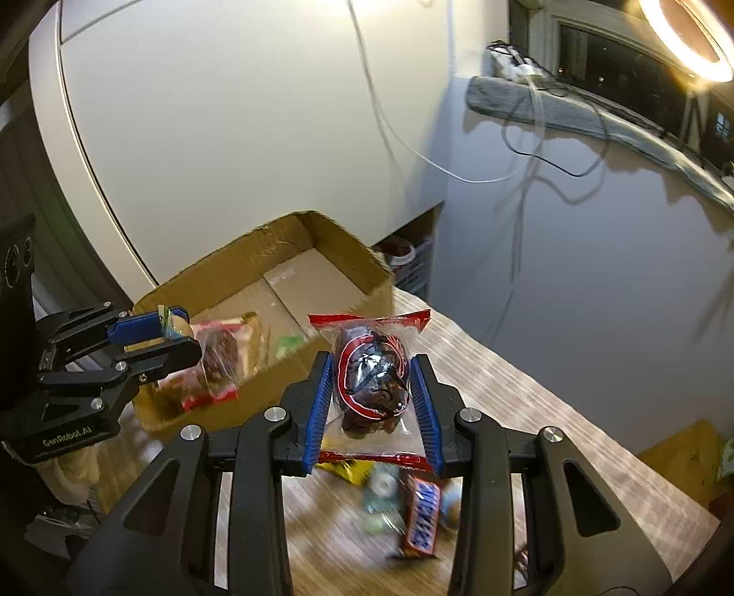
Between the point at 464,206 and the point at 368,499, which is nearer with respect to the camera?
the point at 368,499

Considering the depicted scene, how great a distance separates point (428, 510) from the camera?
14.5cm

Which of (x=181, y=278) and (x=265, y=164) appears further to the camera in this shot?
(x=265, y=164)

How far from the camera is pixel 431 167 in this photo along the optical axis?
1.872 ft

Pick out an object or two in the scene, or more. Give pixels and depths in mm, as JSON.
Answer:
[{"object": "yellow wrapper", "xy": [346, 468], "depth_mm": 182}, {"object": "box", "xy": [330, 239], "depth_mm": 324}]

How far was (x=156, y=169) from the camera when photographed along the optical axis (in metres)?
0.228

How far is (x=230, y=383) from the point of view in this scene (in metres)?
0.170

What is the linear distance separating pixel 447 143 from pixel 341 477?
25.08 inches

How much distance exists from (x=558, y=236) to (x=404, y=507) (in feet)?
1.828

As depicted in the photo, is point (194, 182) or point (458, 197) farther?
point (458, 197)

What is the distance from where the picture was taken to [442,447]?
0.069 metres

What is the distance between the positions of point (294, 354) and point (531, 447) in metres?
0.170

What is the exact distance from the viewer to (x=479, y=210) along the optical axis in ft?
2.025

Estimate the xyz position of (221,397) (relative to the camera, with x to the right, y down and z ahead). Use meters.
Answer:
(-0.099, 0.073, 0.162)

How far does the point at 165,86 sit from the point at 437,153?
1.745ft

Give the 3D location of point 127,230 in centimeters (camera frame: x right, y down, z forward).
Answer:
(-27.7, -6.7, 23.3)

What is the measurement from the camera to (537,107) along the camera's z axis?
0.361m

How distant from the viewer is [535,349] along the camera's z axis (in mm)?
677
